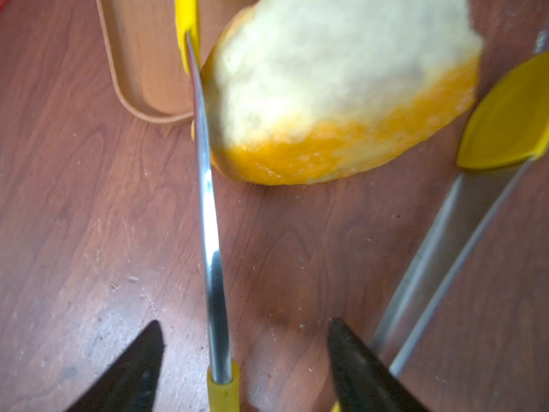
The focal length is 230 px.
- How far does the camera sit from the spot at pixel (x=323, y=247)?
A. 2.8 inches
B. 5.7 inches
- B. 5.7 inches
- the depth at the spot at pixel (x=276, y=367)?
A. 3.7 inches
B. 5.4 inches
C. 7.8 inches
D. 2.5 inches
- B. 5.4 inches
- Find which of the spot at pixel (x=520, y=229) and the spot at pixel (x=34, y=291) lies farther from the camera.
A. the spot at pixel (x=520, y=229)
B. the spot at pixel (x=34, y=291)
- A. the spot at pixel (x=520, y=229)
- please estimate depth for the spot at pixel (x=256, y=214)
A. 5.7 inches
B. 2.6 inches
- A. 5.7 inches
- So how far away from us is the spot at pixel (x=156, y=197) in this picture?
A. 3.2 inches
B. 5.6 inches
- B. 5.6 inches
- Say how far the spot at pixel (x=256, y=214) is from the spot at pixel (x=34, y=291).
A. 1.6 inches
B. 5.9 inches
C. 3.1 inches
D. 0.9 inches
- B. 5.9 inches
